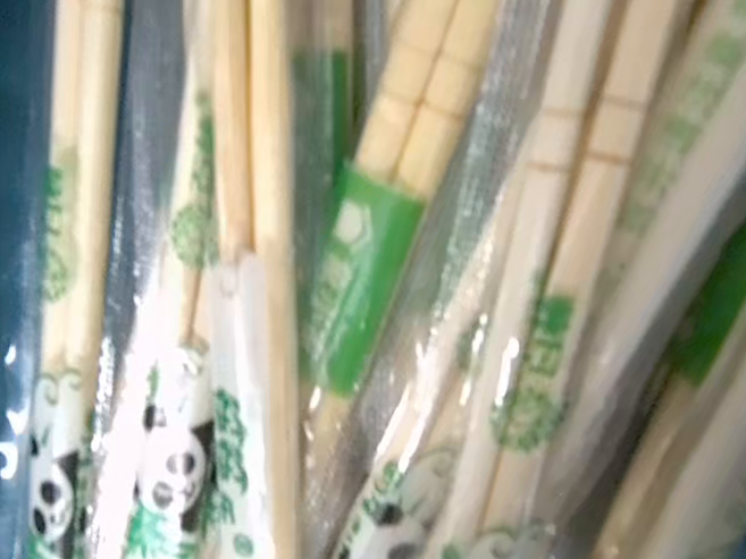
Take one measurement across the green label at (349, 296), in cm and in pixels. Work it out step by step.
True size ≈ 2.5 cm
Edges: (322, 384), (385, 185)
Size in the image = √((385 - 322)² + (384 - 185)²) = 209 px
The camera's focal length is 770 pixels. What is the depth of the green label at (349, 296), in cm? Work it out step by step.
Distance from the camera = focal length · true size / size in the image = 770 · 2.5 / 209 = 9.2 cm
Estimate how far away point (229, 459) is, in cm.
10.2
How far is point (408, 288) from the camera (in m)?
0.095
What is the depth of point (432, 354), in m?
0.097
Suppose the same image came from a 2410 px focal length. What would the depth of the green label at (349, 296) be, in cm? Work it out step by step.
Distance from the camera = focal length · true size / size in the image = 2410 · 2.5 / 209 = 28.8 cm
